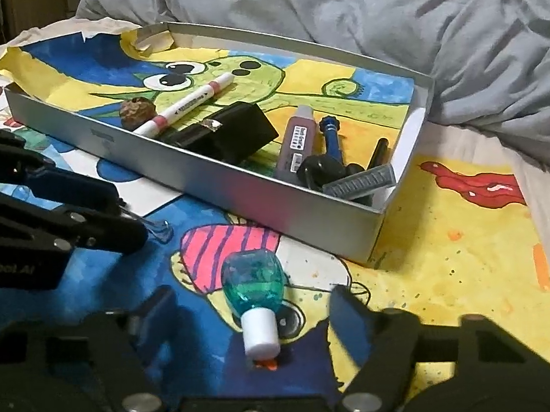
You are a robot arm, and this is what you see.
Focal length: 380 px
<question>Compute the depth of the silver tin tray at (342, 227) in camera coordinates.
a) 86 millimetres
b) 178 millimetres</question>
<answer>b) 178 millimetres</answer>
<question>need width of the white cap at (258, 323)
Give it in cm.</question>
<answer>1.4 centimetres</answer>
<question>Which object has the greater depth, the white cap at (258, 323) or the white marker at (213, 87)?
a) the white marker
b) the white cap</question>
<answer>a) the white marker</answer>
